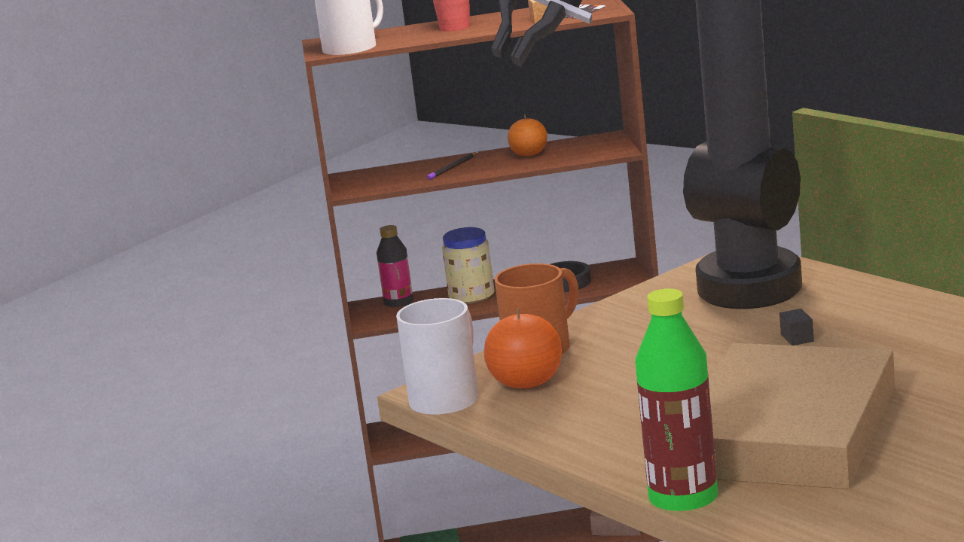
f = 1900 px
What is the distance between the camera and the block located at (796, 327)? Measure in cm.
It's about 195 centimeters away.

Camera distance of the bottle located at (675, 409)? Measure in cm.
Maybe 162 centimeters.

Range to the mug located at (438, 355)? Measure in cm.
It's roughly 188 centimeters from the lens.

